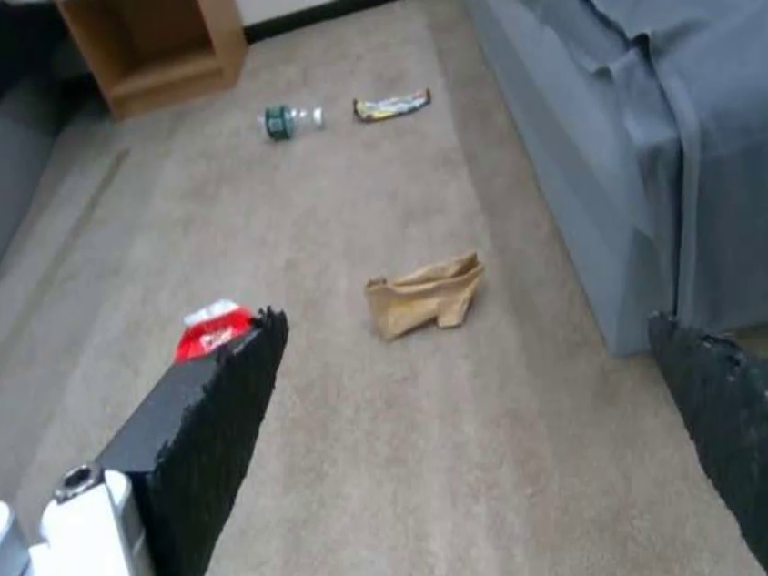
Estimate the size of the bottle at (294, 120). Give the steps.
Physical size ≈ 15.7 cm
Edge pixels: (261, 125), (322, 116)
Apparent size = √((322 - 261)² + (125 - 116)²) = 62 px
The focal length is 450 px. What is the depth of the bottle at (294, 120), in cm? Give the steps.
Distance from the camera = focal length · physical size / apparent size = 450 · 15.7 / 62 = 114.0 cm
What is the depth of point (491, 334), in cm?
68.1
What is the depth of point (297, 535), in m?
0.549
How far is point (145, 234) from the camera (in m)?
1.018
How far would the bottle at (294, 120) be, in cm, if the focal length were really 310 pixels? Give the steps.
Distance from the camera = focal length · physical size / apparent size = 310 · 15.7 / 62 = 78.5 cm
